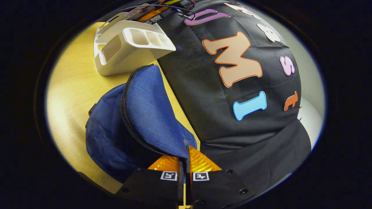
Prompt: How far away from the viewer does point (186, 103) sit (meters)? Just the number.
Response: 0.646

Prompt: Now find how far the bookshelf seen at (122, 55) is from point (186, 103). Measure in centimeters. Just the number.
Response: 54.0

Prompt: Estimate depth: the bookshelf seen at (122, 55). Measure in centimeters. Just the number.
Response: 13.5

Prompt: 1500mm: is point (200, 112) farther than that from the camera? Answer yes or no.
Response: no

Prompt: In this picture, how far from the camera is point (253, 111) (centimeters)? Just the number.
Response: 54.6

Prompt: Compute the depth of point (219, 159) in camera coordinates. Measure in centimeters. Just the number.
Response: 67.2

